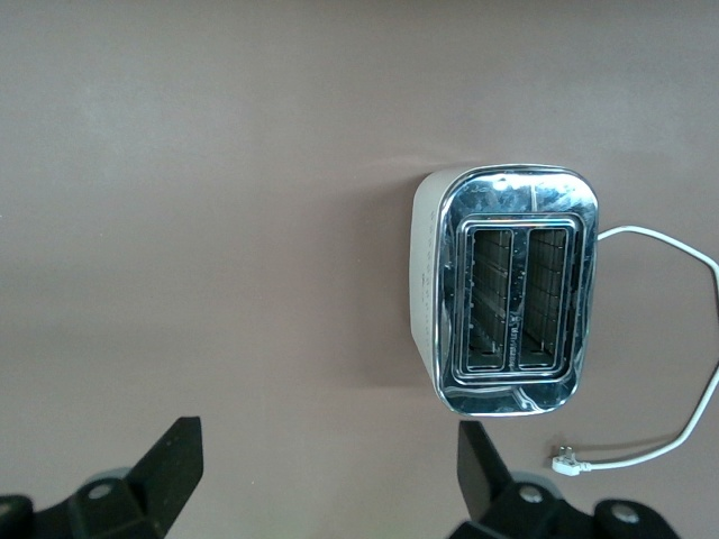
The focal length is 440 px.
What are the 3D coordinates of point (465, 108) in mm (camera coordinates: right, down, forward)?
(129, -204, 542)

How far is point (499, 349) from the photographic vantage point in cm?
43.7

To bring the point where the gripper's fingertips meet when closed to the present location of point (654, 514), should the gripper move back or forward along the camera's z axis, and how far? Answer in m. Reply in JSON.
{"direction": "back", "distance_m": 0.068}

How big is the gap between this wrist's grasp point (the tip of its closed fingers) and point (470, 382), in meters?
0.297

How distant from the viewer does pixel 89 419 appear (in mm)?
608

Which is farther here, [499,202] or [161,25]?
[161,25]

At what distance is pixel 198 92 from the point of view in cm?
52.3

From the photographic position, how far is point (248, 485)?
0.643m

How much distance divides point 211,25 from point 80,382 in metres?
0.500

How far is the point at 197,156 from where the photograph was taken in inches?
21.23

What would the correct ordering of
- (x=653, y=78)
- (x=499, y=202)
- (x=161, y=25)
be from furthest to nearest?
(x=653, y=78)
(x=161, y=25)
(x=499, y=202)

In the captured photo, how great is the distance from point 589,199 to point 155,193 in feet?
1.620

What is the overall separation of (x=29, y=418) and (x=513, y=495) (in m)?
0.724

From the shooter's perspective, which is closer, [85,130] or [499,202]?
[499,202]

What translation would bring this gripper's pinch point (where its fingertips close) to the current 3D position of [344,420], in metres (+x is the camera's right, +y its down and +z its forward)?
(-0.015, 0.156, 0.464)

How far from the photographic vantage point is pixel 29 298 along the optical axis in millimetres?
567

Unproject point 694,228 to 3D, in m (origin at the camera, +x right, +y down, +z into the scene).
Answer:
(0.454, -0.059, 0.588)

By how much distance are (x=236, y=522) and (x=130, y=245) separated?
0.441m

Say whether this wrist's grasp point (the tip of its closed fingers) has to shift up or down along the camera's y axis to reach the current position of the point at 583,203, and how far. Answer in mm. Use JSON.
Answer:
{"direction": "up", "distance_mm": 121}

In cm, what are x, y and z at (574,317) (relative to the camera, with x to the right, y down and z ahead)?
(20.5, 4.4, 41.9)

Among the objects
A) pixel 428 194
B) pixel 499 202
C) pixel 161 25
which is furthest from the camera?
pixel 161 25

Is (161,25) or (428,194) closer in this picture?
(428,194)

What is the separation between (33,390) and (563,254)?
69.5cm

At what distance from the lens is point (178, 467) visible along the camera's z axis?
0.131m

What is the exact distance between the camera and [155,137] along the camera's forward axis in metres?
0.532

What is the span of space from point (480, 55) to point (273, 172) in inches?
11.53

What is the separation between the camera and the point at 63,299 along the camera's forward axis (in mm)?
570
